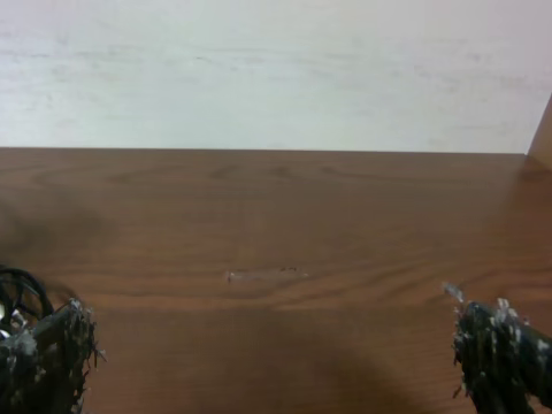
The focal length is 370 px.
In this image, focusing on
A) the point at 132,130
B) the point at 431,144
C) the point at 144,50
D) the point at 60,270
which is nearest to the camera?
the point at 60,270

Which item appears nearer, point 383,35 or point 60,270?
point 60,270

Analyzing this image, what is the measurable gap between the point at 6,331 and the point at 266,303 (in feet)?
0.676

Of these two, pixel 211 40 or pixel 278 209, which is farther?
pixel 211 40

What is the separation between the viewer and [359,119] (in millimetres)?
619

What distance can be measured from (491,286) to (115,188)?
0.451 metres

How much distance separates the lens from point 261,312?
1.056 feet

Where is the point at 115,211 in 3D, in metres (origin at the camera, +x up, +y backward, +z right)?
(-0.005, -0.439, -0.192)

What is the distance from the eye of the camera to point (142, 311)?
0.313m

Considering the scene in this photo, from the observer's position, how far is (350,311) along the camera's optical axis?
0.332m

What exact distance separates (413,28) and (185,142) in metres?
0.389

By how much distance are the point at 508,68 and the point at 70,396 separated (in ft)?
2.367

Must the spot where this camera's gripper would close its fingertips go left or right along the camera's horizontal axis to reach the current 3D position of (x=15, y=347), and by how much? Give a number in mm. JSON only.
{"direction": "left", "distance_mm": 49}

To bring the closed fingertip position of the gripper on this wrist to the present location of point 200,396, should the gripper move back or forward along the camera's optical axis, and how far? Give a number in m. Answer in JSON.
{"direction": "forward", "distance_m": 0.159}

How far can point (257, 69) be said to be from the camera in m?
0.559

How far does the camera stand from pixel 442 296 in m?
0.357

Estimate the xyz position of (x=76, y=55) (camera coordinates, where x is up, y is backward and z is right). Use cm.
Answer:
(21.5, -51.7, -28.4)

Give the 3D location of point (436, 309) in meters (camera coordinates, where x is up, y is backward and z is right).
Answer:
(-0.093, -0.341, 0.145)

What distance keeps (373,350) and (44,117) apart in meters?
0.560

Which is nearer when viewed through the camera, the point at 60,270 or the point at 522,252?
the point at 60,270

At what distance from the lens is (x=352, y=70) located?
578 mm

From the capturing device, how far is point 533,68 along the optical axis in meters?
0.611

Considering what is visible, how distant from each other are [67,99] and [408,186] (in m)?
0.522

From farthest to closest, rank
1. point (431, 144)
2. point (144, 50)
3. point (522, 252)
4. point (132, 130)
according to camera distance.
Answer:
point (431, 144) > point (132, 130) > point (144, 50) > point (522, 252)

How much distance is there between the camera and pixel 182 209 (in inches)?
17.80

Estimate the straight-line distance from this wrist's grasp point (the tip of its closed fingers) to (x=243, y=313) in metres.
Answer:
0.233

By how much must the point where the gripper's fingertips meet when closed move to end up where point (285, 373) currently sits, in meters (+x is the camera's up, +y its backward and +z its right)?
(-0.088, -0.179, 0.011)
